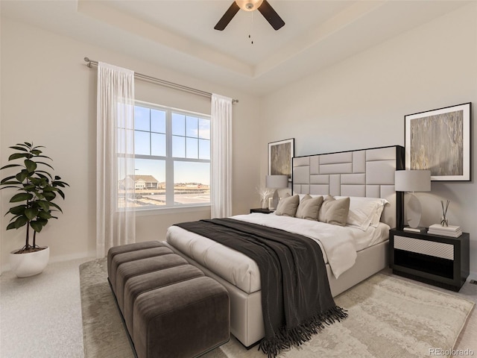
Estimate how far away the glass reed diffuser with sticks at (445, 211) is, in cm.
270.8
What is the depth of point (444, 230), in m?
2.508
